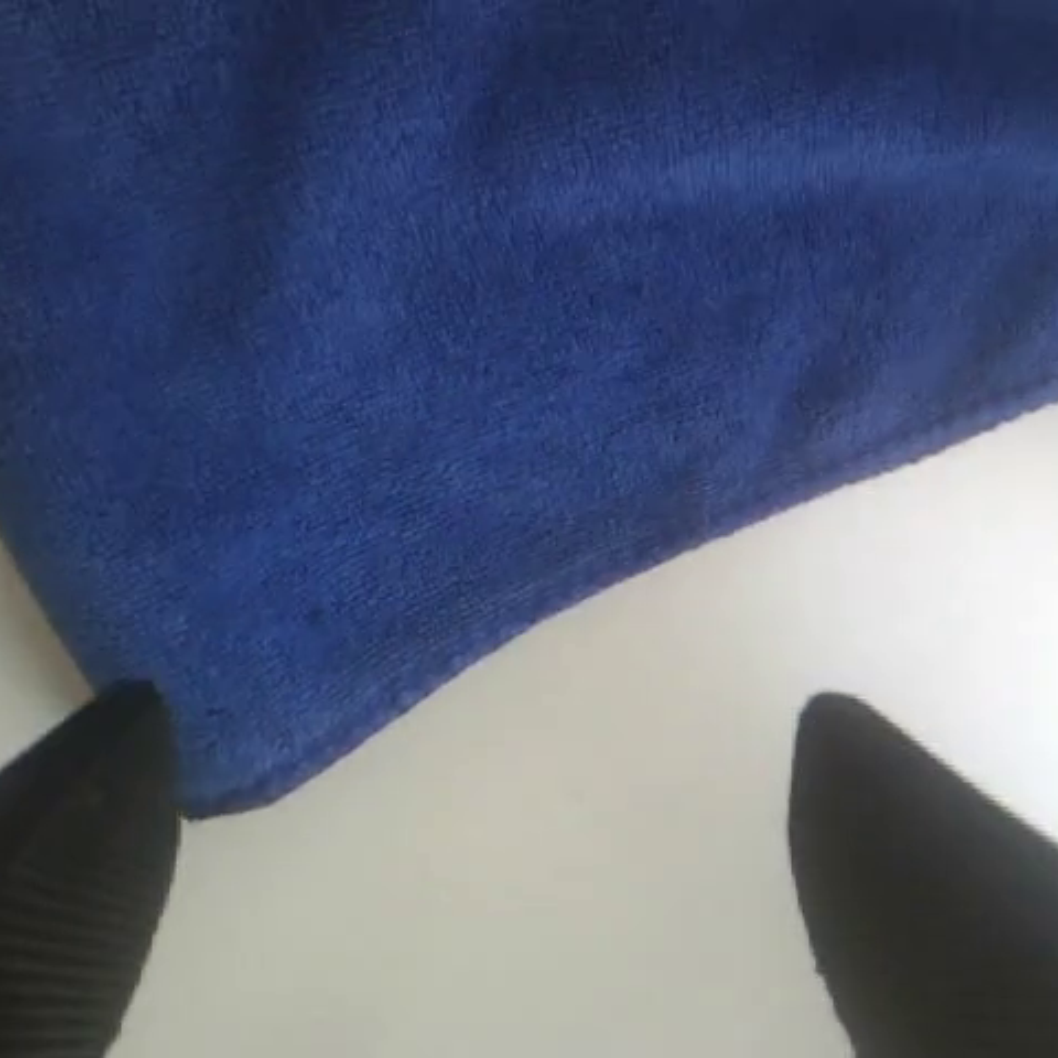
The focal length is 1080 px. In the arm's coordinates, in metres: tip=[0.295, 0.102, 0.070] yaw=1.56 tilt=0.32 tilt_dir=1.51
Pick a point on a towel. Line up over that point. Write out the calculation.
Towel: at (342, 331)
Where the gripper would land: (367, 563)
Error right in the image ≈ -0.001 m
Error up in the image ≈ 0.036 m
Image right, in the arm's axes = (cos(yaw), sin(yaw)) = (cos(1.56), sin(1.56)) = (0.011, 1.000)
Image up, in the arm's axes = (-sin(yaw), cos(yaw)) = (-1.000, 0.011)
Move = error right × image right + error up × image up = -0.001 × (0.011, 1.000) + 0.036 × (-1.000, 0.011) = (-0.036, -0.001) m
Target = tip + move = (0.295, 0.102) + (-0.036, -0.001) = (0.259, 0.101) m
Length of the move = √((-0.036)² + (-0.001)²) = 0.036 m
Lined up to begin with (within 0.02 m)? 0.036 ≥ 0.02, so no
